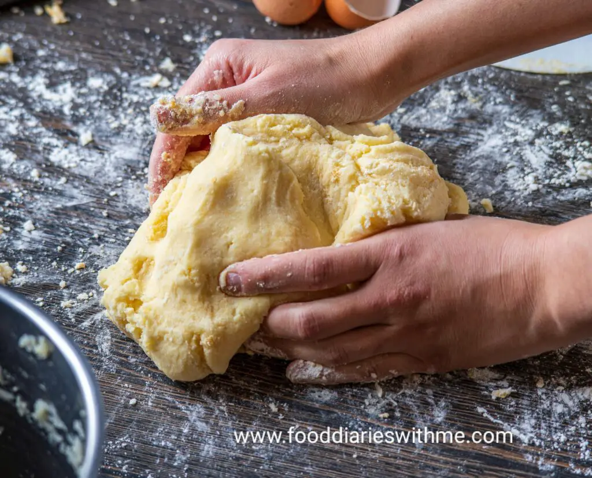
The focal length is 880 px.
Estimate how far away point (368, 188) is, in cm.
49.2
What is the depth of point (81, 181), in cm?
60.6
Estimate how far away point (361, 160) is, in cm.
50.7
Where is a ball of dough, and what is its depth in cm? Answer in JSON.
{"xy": [259, 221], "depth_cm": 48.8}
